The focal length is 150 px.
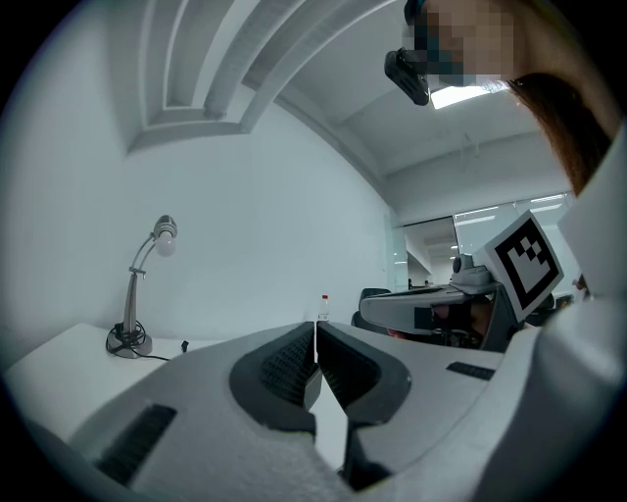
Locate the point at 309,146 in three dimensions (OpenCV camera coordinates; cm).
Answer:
(-4.6, -86.8, 109.5)

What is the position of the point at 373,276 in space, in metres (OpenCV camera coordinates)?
(0.640, 0.294, 1.526)

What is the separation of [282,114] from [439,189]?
2.675 metres

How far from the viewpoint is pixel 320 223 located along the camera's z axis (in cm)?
105.7

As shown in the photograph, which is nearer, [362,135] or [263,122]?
[263,122]

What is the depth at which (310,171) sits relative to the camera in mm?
1055

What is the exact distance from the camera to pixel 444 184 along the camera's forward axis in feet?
6.488

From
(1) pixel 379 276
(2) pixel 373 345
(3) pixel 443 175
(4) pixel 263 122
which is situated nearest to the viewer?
(2) pixel 373 345

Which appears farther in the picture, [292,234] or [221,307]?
[292,234]

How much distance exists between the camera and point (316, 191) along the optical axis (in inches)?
42.19

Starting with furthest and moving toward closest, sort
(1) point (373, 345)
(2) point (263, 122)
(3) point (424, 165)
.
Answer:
(3) point (424, 165) > (2) point (263, 122) > (1) point (373, 345)

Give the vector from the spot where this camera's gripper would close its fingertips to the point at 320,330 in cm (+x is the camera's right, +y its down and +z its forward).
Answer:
(-0.4, 0.3, -1.5)

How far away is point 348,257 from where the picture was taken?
1.236m

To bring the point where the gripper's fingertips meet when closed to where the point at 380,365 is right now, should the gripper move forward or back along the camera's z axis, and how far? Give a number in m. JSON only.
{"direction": "back", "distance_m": 0.060}

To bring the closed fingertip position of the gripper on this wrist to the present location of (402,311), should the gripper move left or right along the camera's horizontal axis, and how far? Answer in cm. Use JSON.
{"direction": "right", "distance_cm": 6.4}

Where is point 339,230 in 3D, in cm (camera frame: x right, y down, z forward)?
(20.5, -15.6, 120.0)

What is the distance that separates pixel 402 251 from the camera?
2.227 metres

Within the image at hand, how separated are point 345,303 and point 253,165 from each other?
3.811 ft

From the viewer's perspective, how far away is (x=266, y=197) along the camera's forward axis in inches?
30.76

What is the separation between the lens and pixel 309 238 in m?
0.957

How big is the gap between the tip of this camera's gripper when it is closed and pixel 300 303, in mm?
782

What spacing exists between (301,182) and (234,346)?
1.049m

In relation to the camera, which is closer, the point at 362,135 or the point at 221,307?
the point at 221,307

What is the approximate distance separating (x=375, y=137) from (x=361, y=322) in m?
2.714

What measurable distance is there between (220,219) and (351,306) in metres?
1.127

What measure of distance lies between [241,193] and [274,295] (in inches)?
21.76

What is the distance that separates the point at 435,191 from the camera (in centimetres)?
208.0
